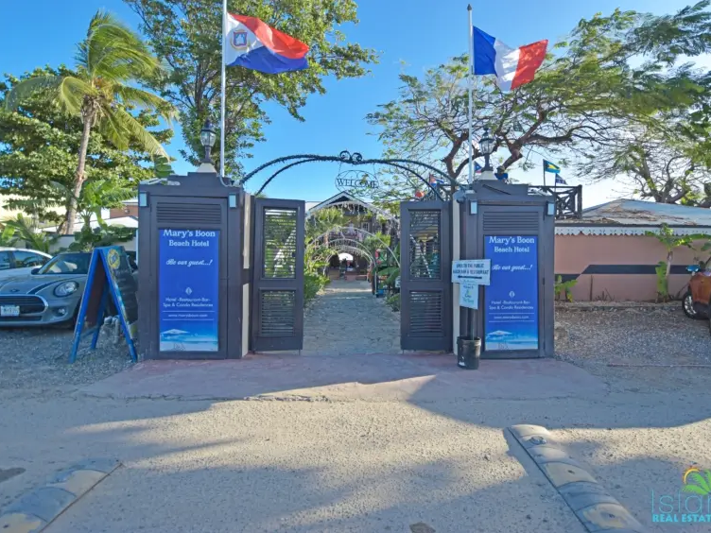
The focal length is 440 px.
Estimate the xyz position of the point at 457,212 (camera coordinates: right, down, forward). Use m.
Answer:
(1.60, -0.85, 6.95)

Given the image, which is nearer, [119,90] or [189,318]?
[189,318]

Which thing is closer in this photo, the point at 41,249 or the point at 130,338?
the point at 130,338

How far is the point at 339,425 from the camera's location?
4.24 meters

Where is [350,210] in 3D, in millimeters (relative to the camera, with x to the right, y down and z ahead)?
(-280, -3077, 24188)

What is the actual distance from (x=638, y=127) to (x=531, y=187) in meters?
9.34

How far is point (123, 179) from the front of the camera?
70.8 ft

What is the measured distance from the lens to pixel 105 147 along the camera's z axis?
22.0 metres

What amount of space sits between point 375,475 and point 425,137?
13751mm

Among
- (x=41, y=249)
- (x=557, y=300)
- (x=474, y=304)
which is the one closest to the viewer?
(x=474, y=304)

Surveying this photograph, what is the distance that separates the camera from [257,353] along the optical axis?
6996 millimetres

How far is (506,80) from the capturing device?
795 cm

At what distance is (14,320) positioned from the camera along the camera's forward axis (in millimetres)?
7677

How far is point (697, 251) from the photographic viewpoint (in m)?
12.1

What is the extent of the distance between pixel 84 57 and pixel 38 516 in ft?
56.5

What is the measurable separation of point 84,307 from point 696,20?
15.4 m

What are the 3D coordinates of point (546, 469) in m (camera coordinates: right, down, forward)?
(1.44, 1.53, 3.32)

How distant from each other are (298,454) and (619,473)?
2.47 m

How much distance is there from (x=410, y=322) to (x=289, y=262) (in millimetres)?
2150

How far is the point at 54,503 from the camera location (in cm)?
280

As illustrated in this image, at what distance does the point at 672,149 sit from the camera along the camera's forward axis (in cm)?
1491

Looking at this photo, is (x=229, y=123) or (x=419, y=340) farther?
(x=229, y=123)

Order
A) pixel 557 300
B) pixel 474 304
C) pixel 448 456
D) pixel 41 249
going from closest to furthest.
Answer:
pixel 448 456 < pixel 474 304 < pixel 557 300 < pixel 41 249
